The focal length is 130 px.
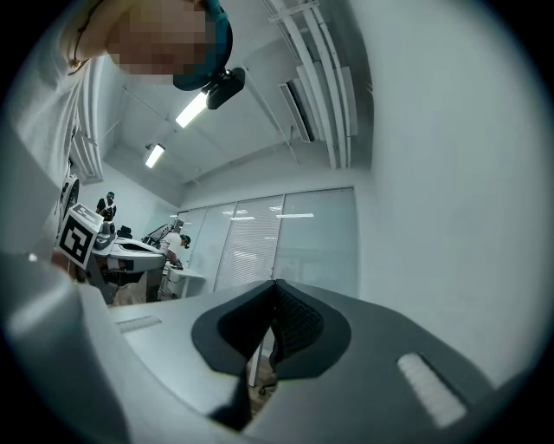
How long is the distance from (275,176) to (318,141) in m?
1.273

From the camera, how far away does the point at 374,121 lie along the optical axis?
119.3cm

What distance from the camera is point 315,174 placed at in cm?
229.1

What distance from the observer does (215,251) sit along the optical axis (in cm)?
262.0

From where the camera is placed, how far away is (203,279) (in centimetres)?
245.2

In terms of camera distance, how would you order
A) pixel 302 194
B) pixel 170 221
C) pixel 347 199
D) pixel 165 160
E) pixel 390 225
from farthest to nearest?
1. pixel 170 221
2. pixel 165 160
3. pixel 302 194
4. pixel 347 199
5. pixel 390 225

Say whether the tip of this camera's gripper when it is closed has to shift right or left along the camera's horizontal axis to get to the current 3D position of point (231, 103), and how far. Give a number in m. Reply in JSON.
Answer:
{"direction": "left", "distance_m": 0.883}

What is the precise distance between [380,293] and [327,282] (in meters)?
0.661

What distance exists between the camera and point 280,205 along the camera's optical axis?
7.727ft

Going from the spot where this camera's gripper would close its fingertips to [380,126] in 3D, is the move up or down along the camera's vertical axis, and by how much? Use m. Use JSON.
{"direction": "up", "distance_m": 1.101}

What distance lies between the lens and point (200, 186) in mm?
4285

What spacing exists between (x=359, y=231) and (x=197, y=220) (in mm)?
3911

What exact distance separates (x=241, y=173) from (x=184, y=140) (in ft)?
5.991

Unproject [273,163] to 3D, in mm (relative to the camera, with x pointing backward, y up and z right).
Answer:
(-2953, 1323, -127)

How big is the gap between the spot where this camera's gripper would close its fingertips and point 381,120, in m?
1.817

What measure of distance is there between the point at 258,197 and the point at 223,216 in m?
1.006

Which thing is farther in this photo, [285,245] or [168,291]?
[168,291]

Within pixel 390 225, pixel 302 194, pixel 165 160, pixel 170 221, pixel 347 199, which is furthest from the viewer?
pixel 170 221

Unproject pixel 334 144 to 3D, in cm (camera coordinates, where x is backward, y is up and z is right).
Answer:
(-179.7, 117.6, 88.1)

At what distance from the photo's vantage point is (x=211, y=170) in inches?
154.63

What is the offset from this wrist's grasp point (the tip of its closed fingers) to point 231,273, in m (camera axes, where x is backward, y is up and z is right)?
(-2.115, -0.944, -0.854)

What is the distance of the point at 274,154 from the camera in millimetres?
3066

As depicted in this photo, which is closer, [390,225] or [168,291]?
[390,225]

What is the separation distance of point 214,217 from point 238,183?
3.490 ft

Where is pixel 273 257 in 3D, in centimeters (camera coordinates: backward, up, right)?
(-200.6, -59.5, -8.4)

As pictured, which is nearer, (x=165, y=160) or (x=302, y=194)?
(x=302, y=194)

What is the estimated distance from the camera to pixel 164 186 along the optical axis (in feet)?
12.943
